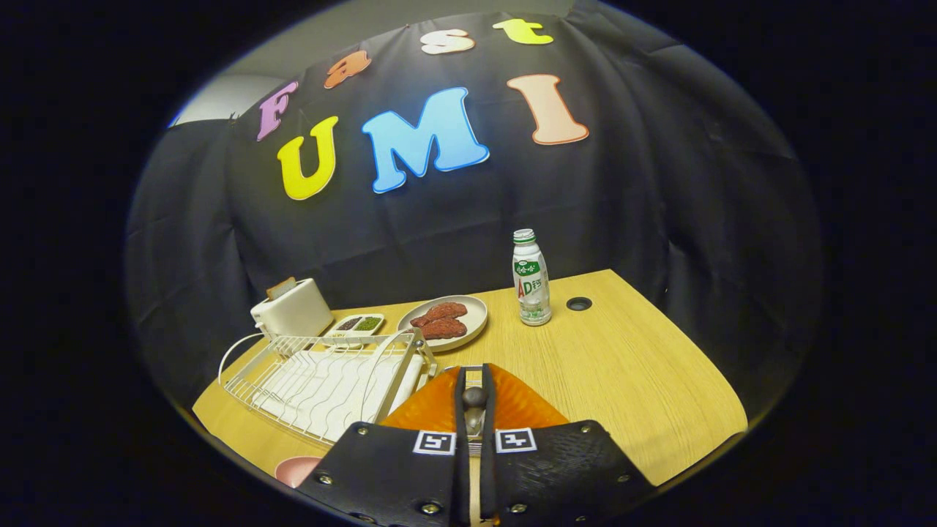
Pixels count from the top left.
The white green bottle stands 184 mm high.
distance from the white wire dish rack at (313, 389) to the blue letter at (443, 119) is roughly 737 mm
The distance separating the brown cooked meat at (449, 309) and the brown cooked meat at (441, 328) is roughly 77 mm.
